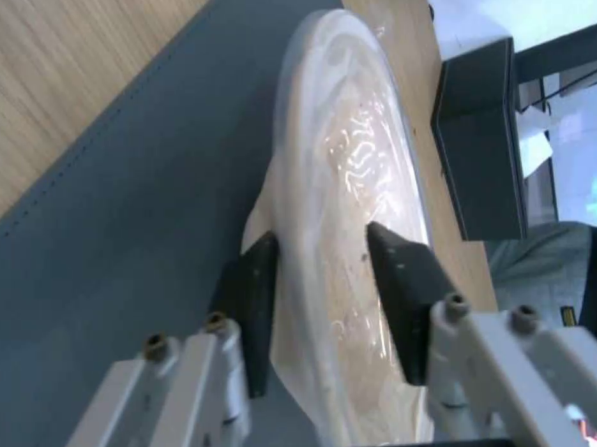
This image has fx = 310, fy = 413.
Please tell me the depth of the point at 53,13 as seen from the camera. Give it in centimetres.
Answer:
11.9
Of the two, the point at 50,283 and the point at 500,162, which is closest to the camera?
Answer:
point at 50,283
Which is closest to the camera between the point at 178,113 and the point at 207,410?
Answer:
point at 207,410
How far off is the point at 66,170 from whoever took this picture? Give it in centimetres.
Answer:
11.9
Let me know the depth of the point at 467,393. Give it in centimetres.
Answer:
7.7
Now find how far the point at 467,393 is from the point at 178,113. Give it in centimetres.
Answer:
14.8
